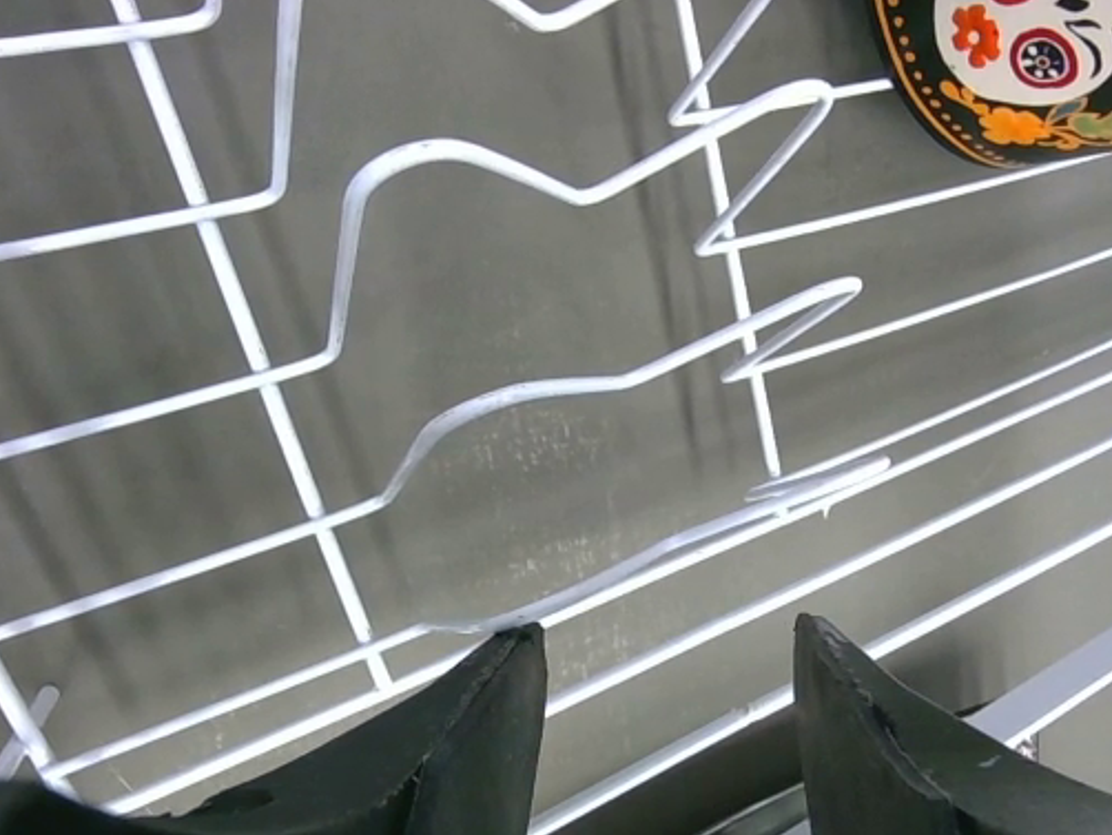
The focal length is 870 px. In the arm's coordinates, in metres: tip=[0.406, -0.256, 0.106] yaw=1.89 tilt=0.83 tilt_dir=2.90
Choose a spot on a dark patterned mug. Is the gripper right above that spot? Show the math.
Dark patterned mug: at (1020, 80)
Going straight down, the gripper lands at: (504, 548)
Offset right in the picture ≈ 0.110 m
Offset up in the picture ≈ 0.111 m
Picture right, in the arm's axes = (cos(yaw), sin(yaw)) = (cos(1.89), sin(1.89)) = (-0.314, 0.949)
Picture up, in the arm's axes = (-sin(yaw), cos(yaw)) = (-0.949, -0.314)
Move = offset right · picture right + offset up · picture up = 0.110 · (-0.314, 0.949) + 0.111 · (-0.949, -0.314) = (-0.140, 0.070) m
Target = tip + move = (0.406, -0.256) + (-0.140, 0.070) = (0.266, -0.186) m
Length of the move = √((-0.140)² + 0.070²) = 0.157 m
Lined up (within 0.02 m)? 0.157 ≥ 0.02, so no
